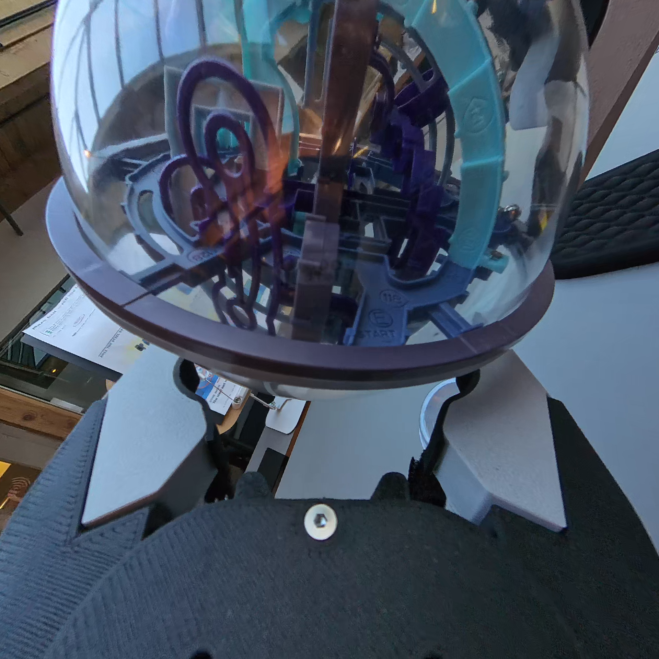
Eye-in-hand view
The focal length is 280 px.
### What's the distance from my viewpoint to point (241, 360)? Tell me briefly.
In this image, the depth of point (241, 360) is roughly 2.4 inches.

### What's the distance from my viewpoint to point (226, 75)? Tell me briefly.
In this image, the depth of point (226, 75) is roughly 2.4 inches.

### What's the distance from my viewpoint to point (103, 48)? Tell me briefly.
In this image, the depth of point (103, 48) is roughly 2.4 inches.

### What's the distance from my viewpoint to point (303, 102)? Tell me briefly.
In this image, the depth of point (303, 102) is roughly 2.5 inches.

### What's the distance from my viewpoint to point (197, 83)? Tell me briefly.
In this image, the depth of point (197, 83) is roughly 2.4 inches.

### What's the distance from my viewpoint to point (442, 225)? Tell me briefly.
In this image, the depth of point (442, 225) is roughly 3.0 inches.

